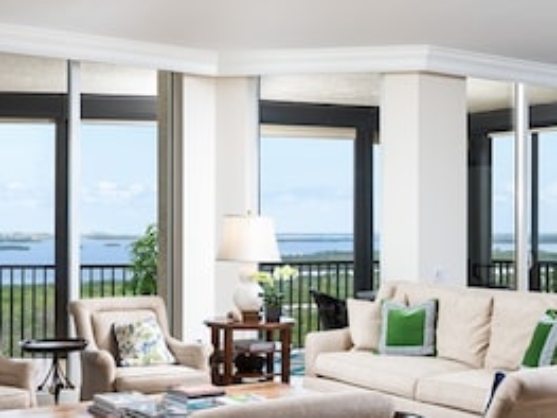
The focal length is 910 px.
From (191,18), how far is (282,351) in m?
2.38

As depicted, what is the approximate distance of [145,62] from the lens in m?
7.38

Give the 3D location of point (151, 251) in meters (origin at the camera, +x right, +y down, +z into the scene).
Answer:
(-1.04, 0.36, 7.63)

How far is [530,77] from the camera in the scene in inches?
317

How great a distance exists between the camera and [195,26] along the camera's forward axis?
6641 millimetres

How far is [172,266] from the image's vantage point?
25.0 ft

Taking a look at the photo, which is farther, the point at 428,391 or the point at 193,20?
the point at 193,20

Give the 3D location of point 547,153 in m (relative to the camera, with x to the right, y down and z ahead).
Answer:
(2.57, -0.52, 8.64)

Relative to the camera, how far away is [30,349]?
5.89 metres

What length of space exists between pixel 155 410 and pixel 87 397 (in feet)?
6.31

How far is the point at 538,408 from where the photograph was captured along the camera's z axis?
10.4 feet

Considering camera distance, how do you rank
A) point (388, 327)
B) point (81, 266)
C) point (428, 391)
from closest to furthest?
point (428, 391), point (388, 327), point (81, 266)

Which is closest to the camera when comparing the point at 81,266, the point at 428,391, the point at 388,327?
the point at 428,391

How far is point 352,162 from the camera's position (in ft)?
26.3

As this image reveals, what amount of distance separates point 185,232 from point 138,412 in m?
3.49

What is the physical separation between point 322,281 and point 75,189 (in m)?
2.34

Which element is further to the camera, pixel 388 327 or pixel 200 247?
pixel 200 247

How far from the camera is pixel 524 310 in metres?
5.37

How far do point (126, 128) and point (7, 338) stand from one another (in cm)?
191

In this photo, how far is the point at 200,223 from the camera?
7.63m

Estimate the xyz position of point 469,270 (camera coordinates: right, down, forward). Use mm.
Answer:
(1686, 544, 7976)

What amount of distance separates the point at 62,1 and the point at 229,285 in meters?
2.71
